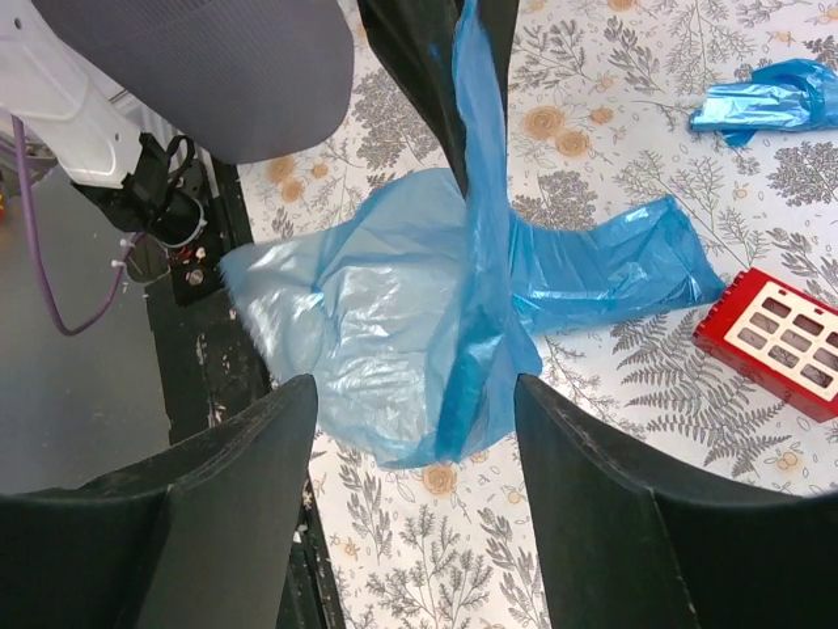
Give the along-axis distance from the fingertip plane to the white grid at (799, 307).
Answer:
0.156 m
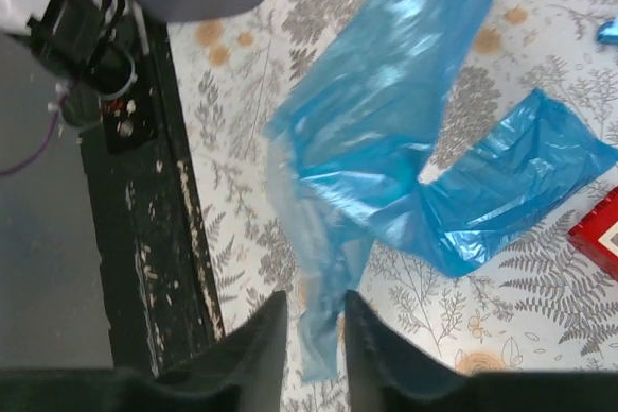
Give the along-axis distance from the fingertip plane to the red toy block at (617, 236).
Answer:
0.141 m
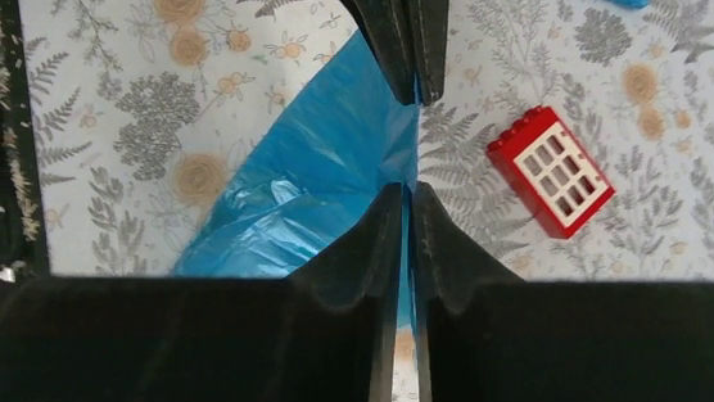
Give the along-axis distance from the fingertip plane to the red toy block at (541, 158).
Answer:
0.176 m
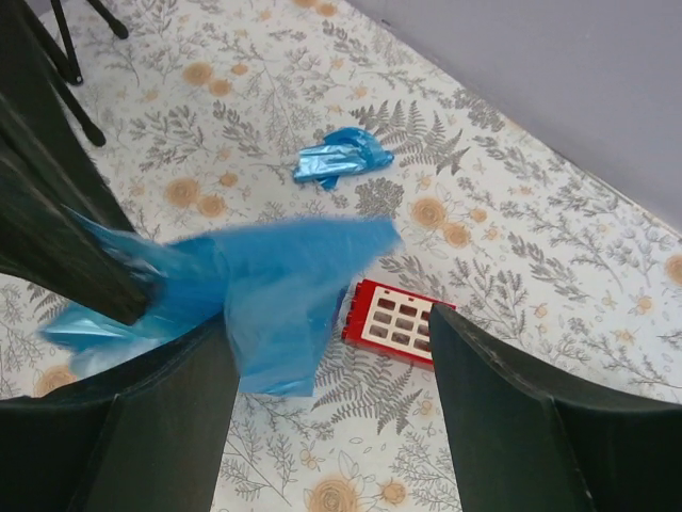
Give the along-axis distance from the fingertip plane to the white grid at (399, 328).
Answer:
0.128 m
